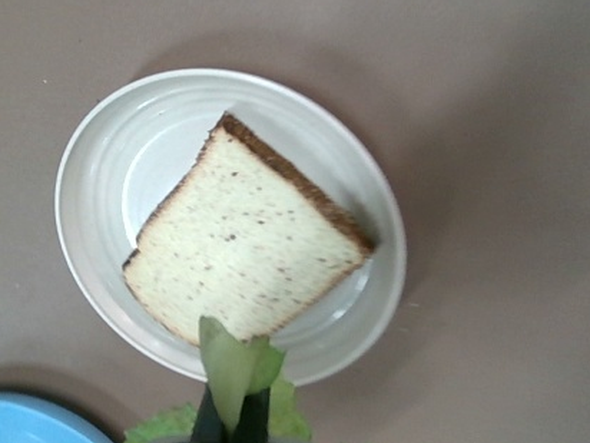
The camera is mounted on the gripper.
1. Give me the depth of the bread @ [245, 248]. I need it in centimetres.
About 31.5 centimetres
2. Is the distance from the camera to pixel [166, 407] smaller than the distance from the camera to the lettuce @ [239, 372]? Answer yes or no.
No
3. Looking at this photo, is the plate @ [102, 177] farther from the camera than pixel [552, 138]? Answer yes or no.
Yes
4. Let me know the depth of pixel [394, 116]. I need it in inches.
About 11.1 inches
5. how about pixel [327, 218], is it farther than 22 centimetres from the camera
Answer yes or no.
Yes
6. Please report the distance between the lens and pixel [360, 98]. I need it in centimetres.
About 28.0 centimetres
